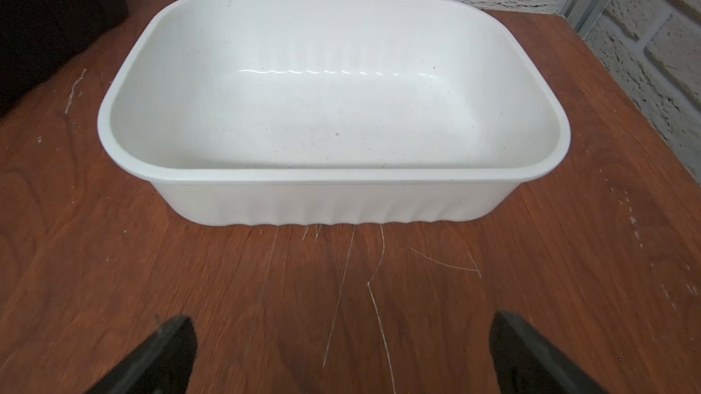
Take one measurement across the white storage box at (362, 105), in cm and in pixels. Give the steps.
Actual size: about 24.3 cm
Endpoints: (100, 108), (559, 104)
Size in the image = sqrt((559 - 100)^2 + (108 - 104)^2) = 459 px
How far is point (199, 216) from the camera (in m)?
0.170
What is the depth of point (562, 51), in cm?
32.1
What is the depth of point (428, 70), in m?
0.281
